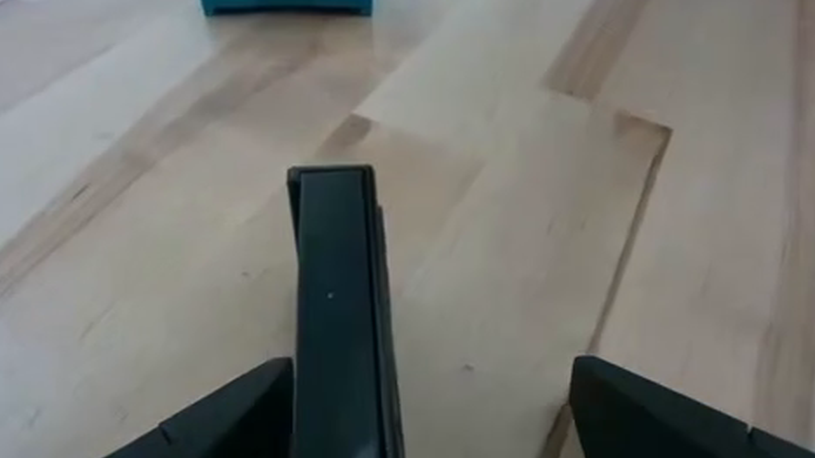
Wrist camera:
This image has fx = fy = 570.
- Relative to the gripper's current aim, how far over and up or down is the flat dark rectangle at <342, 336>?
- 0.017 m left and 0.017 m up
